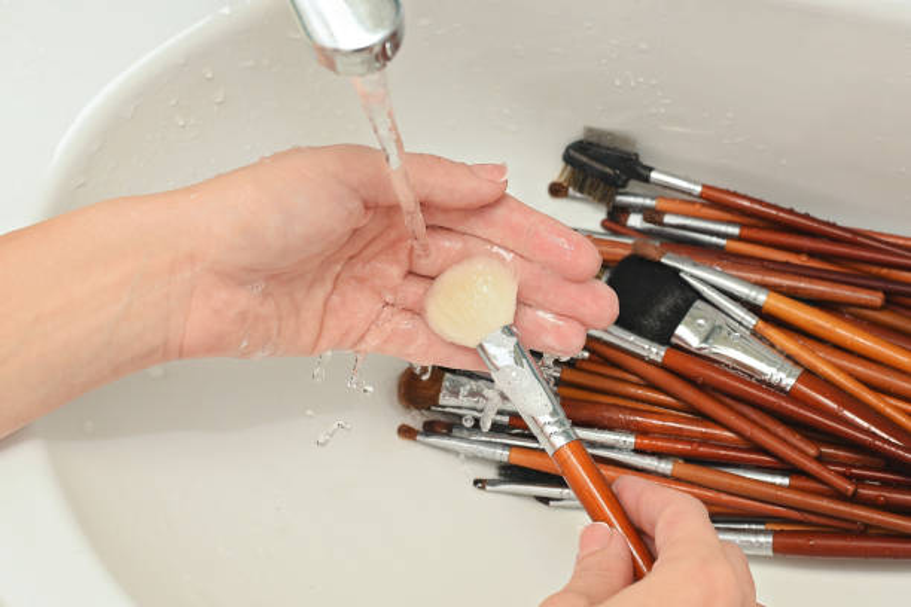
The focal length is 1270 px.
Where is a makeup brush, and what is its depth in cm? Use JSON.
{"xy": [617, 473], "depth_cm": 50.6}
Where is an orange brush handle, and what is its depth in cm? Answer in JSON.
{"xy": [600, 500], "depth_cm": 41.8}
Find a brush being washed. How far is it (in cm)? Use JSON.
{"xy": [514, 371], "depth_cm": 46.0}
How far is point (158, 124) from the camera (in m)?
0.49
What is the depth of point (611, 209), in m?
0.59
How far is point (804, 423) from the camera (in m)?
0.52
